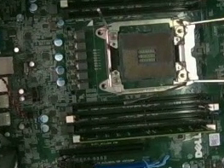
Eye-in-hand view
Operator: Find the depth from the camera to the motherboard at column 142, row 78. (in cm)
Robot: Maybe 36.2 centimetres.
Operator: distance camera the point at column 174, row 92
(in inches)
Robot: Depth: 14.6 inches.
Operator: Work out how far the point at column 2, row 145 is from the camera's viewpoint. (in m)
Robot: I'd say 0.334 metres.
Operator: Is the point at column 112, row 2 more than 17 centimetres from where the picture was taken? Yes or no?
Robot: Yes.
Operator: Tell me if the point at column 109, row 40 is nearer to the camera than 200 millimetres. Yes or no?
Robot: No.
